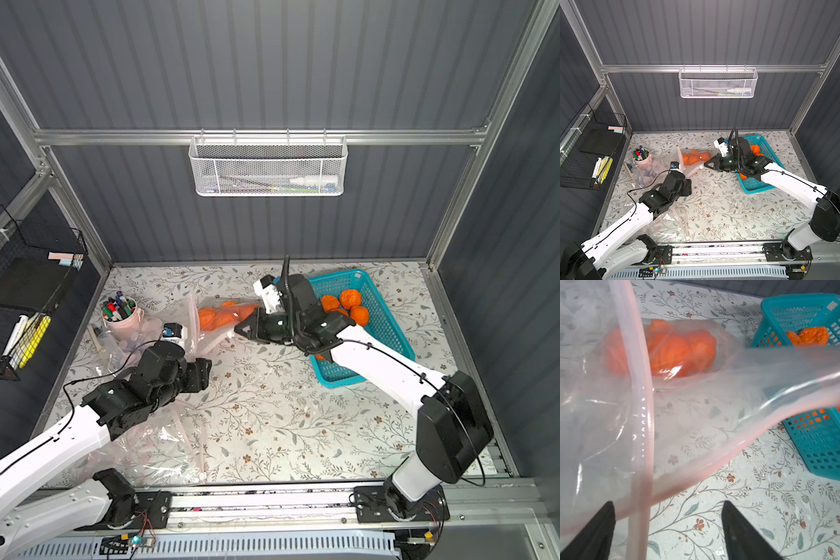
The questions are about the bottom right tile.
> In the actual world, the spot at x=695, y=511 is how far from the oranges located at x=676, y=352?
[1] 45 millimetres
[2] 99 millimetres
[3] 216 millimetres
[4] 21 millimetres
[3]
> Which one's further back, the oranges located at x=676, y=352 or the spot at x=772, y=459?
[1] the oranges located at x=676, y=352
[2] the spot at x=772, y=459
[2]
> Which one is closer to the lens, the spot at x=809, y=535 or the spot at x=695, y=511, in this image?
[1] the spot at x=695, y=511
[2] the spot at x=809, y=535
[1]
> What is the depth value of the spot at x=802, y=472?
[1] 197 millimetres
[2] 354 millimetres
[2]
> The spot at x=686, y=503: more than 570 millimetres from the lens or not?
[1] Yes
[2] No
[2]
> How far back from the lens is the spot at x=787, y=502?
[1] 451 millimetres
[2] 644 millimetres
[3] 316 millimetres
[3]
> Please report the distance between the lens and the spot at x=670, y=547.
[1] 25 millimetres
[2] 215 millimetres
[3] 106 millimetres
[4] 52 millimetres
[2]
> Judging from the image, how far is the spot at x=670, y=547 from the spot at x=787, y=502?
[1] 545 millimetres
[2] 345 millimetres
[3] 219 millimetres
[3]
